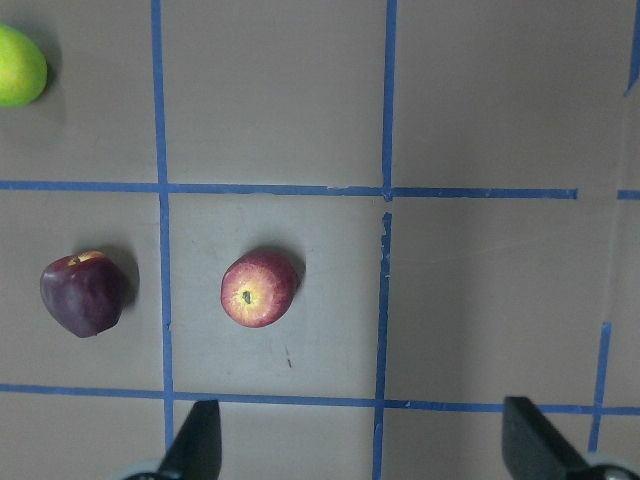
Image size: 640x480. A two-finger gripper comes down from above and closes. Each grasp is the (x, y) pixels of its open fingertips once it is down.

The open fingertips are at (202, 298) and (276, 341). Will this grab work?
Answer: No

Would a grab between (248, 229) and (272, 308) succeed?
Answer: No

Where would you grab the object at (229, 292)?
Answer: [[223, 262], [296, 310]]

